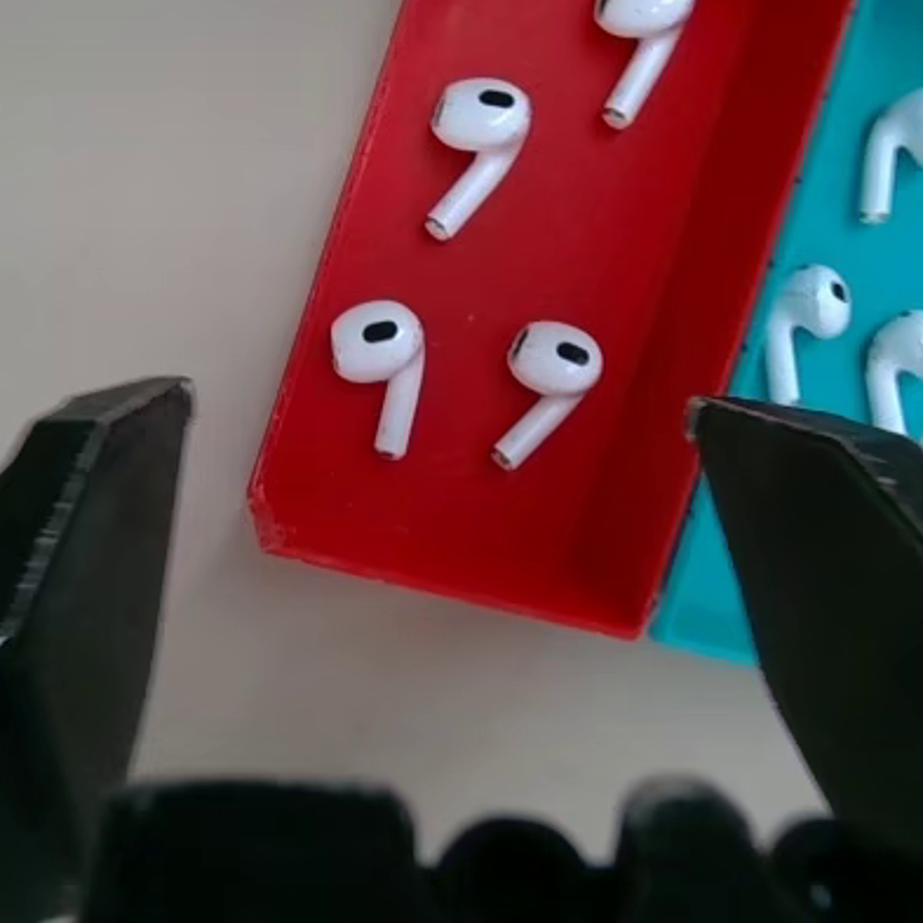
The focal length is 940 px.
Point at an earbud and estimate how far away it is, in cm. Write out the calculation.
Position in the image: (376, 337)
Edges: (346, 380), (421, 380)
Size in the image = 421 - 346 = 75 px
Real size ≈ 1.5 cm
Distance = focal length * real size / size in the image = 940 * 1.5 / 75 = 18.8 cm
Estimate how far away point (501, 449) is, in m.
0.190
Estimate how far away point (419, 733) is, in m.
0.196
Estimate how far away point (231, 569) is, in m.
0.185
